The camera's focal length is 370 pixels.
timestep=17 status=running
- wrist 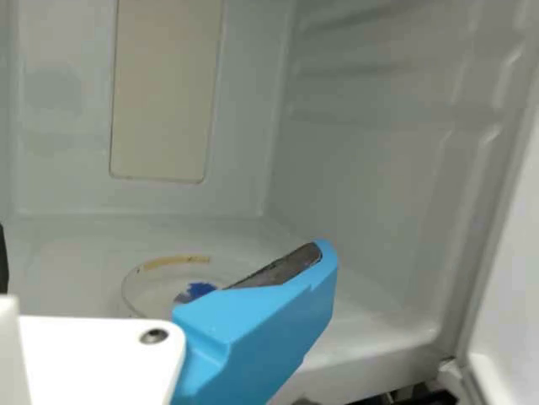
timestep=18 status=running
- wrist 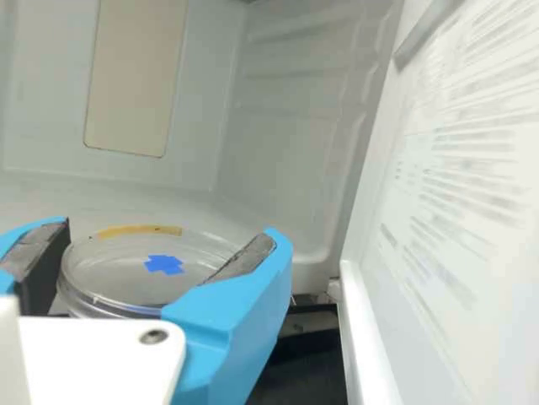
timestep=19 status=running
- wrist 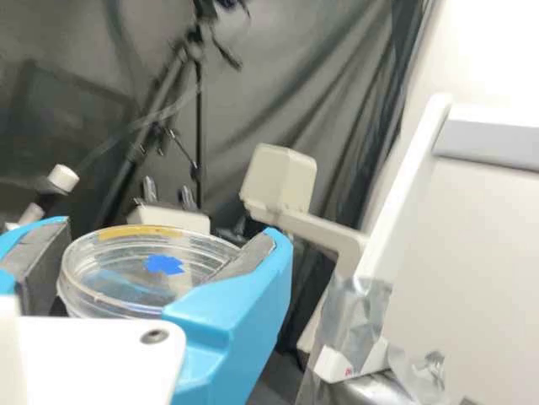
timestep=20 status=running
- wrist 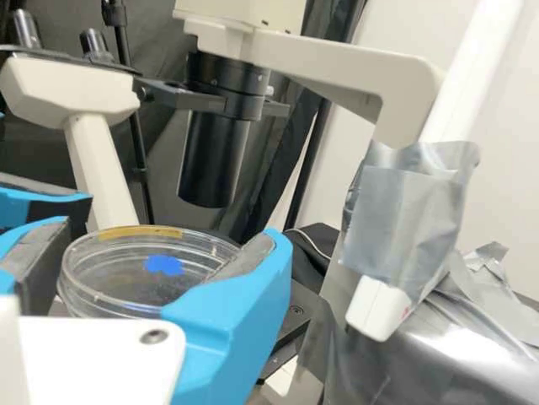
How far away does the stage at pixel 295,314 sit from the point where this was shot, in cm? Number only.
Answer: 31.6
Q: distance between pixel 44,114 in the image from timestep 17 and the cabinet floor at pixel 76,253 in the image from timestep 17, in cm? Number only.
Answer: 13.8
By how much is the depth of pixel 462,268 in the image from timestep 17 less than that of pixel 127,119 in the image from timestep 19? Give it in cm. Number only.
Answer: 60.0
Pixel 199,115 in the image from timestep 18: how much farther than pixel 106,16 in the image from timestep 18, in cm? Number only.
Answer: 7.7
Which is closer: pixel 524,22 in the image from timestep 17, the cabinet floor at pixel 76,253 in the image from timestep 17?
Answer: pixel 524,22 in the image from timestep 17
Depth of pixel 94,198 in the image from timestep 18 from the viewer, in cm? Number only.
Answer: 36.7
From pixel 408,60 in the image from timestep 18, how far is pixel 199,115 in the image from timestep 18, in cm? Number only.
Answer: 31.5
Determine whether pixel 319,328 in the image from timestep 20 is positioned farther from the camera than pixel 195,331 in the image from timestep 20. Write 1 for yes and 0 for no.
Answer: 1
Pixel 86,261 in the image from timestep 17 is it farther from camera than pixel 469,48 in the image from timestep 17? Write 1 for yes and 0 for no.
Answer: 1
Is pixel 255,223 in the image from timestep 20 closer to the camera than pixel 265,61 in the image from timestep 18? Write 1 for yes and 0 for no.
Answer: 0
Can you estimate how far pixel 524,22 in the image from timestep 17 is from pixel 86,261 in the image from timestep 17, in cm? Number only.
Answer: 31.1
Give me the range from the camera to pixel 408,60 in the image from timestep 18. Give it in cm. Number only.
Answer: 24.8
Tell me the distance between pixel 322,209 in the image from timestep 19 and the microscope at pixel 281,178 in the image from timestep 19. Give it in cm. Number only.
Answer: 80.4
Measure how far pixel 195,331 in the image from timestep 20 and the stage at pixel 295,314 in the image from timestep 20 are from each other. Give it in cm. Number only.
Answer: 25.6
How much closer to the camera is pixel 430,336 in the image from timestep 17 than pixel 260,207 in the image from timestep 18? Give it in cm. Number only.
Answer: 19.4
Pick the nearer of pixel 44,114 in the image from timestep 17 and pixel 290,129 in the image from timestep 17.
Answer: pixel 44,114 in the image from timestep 17
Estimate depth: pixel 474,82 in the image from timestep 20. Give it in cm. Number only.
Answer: 16.0
